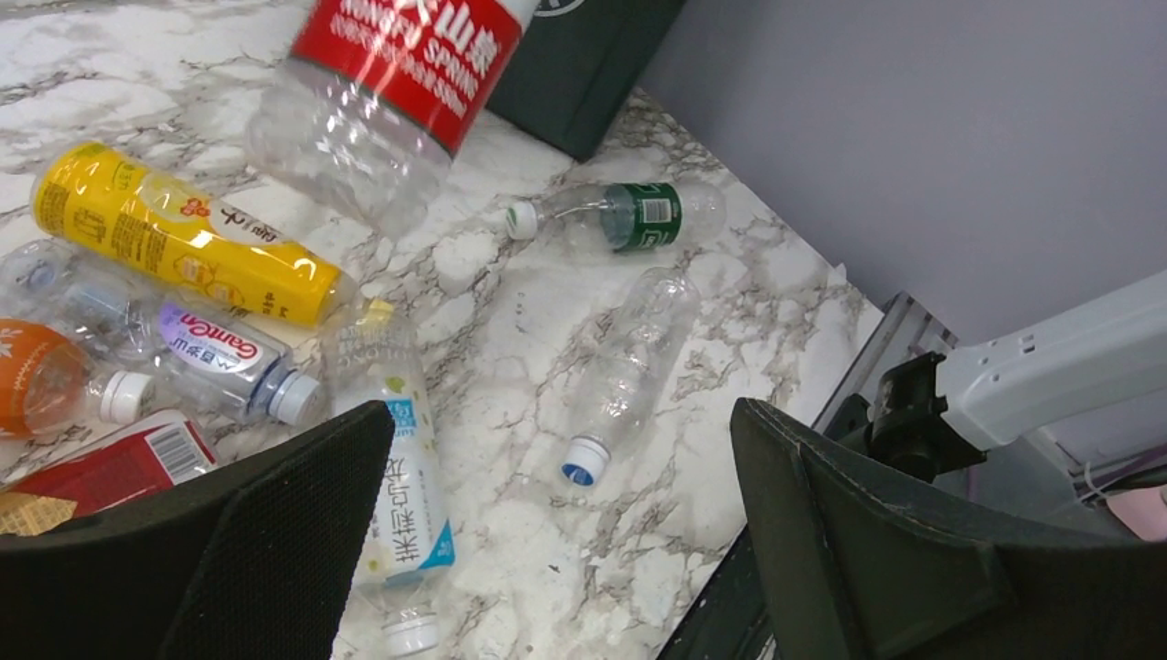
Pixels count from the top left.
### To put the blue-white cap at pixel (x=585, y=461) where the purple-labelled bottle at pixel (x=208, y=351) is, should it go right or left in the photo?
left

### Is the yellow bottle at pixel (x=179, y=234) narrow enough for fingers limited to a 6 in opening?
yes

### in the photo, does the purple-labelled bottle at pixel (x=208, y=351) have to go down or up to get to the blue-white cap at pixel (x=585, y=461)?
down

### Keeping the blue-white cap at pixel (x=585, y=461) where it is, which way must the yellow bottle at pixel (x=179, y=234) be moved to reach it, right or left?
right

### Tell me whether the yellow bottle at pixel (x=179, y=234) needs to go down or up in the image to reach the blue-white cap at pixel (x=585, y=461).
down

